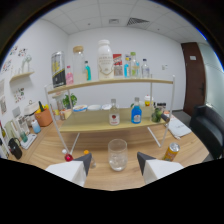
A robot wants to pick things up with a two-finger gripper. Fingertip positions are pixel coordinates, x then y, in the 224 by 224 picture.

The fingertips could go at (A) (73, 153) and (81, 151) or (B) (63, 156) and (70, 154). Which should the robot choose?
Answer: B

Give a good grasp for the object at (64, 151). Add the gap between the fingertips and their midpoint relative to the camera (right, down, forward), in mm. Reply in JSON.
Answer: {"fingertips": [[62, 154], [72, 156]], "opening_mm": 53, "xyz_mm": [-188, 180, 298]}

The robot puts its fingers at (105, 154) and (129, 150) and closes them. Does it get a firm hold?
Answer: Yes

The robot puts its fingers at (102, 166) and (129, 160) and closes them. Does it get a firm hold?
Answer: No

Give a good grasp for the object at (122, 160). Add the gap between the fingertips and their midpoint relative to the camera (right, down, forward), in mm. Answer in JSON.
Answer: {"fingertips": [[105, 151], [129, 149]], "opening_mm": 83, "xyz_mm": [19, 131, 277]}

